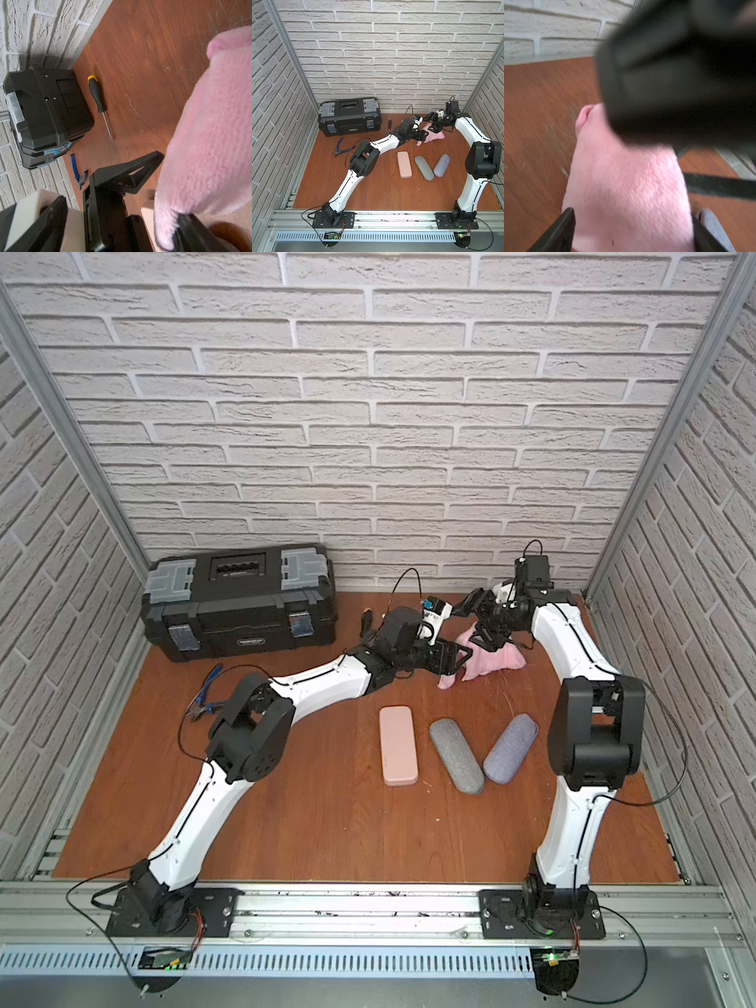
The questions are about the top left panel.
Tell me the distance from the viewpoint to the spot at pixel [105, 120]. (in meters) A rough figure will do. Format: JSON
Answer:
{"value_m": 0.37}
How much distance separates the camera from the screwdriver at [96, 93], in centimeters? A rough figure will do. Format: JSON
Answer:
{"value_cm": 34}
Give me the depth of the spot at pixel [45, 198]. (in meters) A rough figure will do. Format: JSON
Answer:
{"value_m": 0.10}
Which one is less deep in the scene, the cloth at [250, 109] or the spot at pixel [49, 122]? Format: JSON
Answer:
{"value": "cloth at [250, 109]"}
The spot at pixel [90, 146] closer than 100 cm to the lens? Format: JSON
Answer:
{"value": true}
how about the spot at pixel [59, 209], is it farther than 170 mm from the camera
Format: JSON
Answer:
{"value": false}
